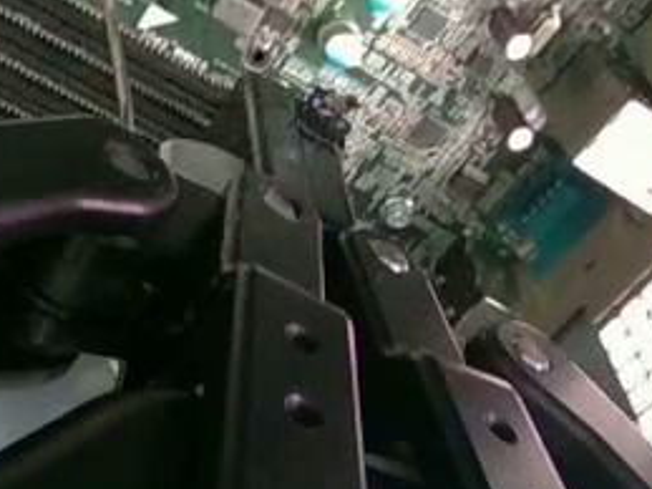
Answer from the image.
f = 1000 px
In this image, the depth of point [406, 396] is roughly 10 centimeters.
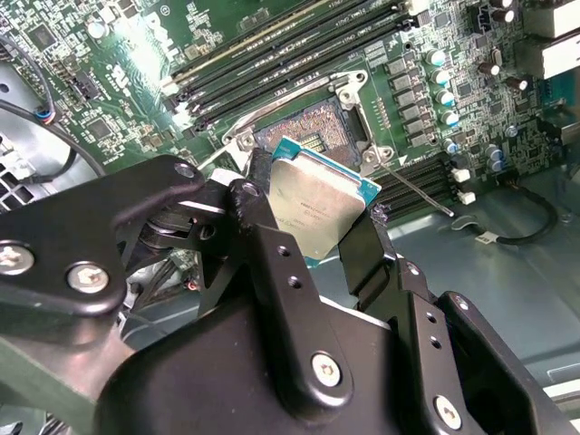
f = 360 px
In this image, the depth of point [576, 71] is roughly 21 centimeters.
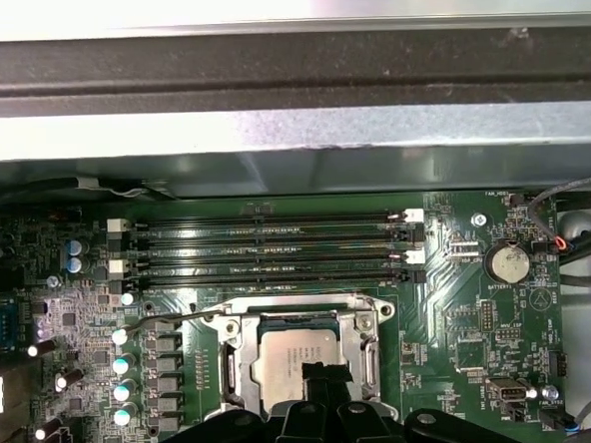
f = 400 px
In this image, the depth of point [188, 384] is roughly 21 centimeters.
